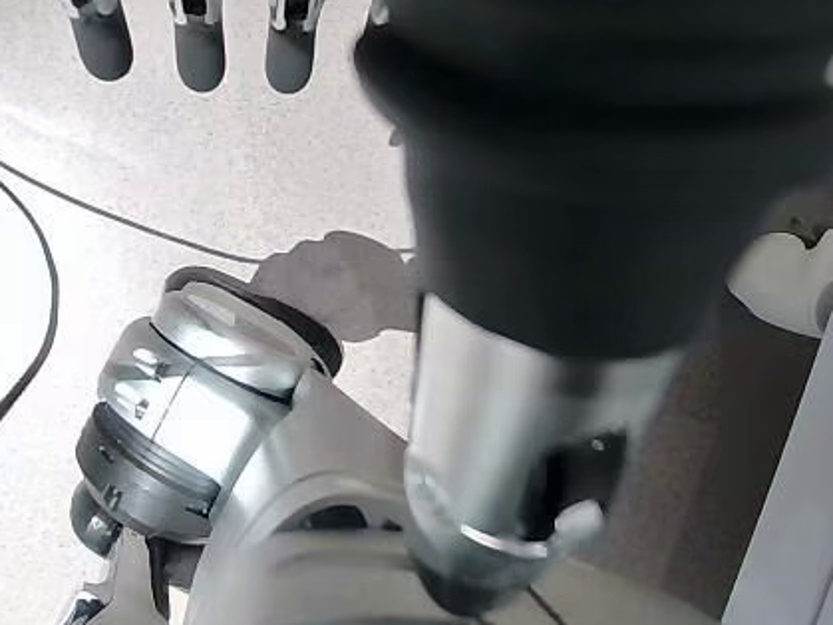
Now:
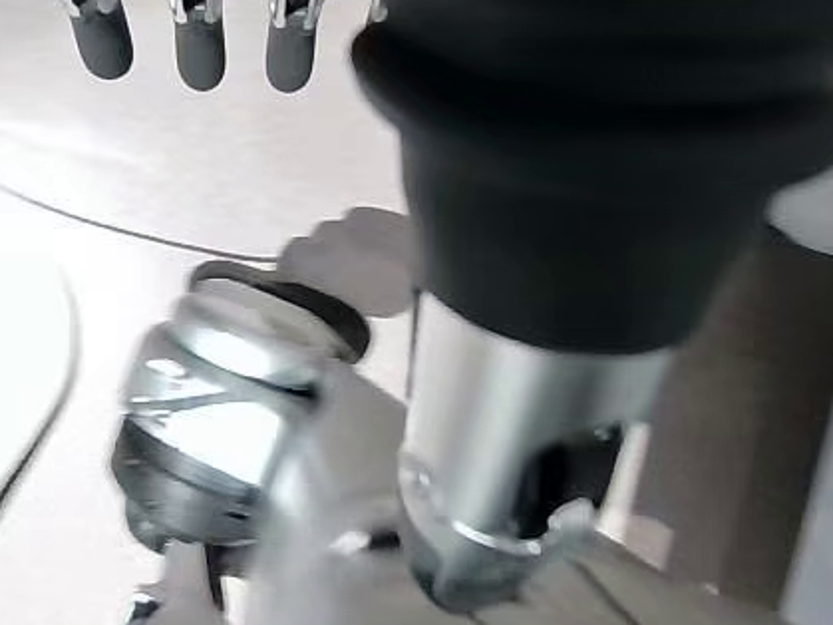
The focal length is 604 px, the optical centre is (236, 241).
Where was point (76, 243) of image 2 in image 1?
[60, 233]
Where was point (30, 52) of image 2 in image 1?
[39, 39]
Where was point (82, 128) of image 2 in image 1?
[81, 119]
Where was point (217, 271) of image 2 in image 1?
[200, 276]
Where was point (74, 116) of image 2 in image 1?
[75, 107]
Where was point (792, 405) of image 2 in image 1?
[734, 470]
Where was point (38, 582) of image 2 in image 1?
out of view
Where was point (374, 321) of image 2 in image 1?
[346, 345]
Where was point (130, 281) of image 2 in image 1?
[110, 277]
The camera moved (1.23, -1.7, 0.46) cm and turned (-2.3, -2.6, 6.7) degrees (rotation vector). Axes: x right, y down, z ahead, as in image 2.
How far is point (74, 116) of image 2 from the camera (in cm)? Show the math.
Match in image 1: (75, 107)
Lens distortion: small
Corrected for the turn = (75, 107) rotated by (2.3, 2.6, -6.7) degrees = (87, 101)
Parallax in y = 101 - 116 = -15 px
Pixels from centre = 101 - 241 = -140 px
Depth = (focal length * move down - pixels from centre * move ahead) / parallax = (604 * (-1.7) - (-140) * 0.46) / (-15) = (-1026.8 - (-64.4)) / (-15) = -962.4 / (-15) = 64.2 cm
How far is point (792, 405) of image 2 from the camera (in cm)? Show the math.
Match in image 1: (734, 470)
Lens distortion: too large to triangulate
Estimated depth ≈ 66.3 cm
